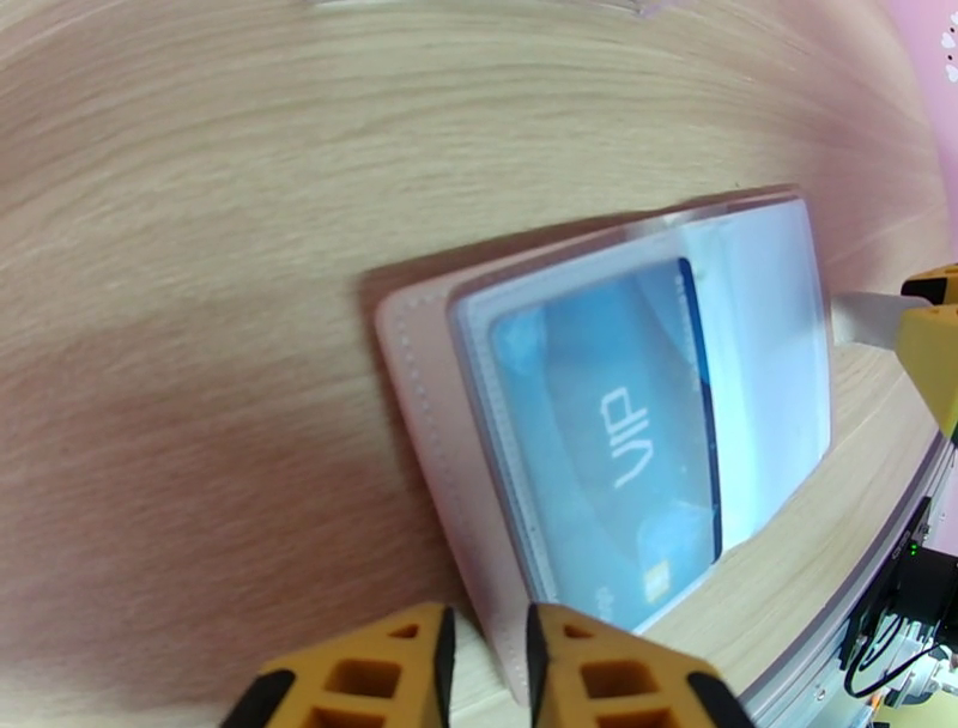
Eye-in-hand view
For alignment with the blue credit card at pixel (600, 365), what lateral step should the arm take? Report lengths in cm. Right: 2.1 cm.
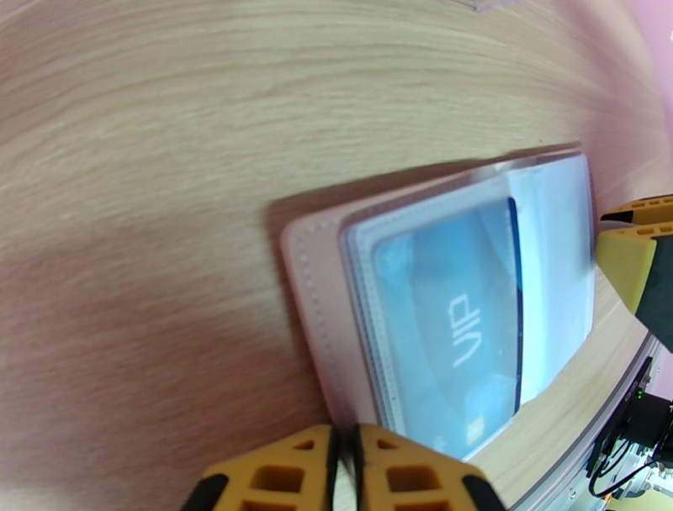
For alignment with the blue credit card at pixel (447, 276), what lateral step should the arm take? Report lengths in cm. Right: 2.6 cm.
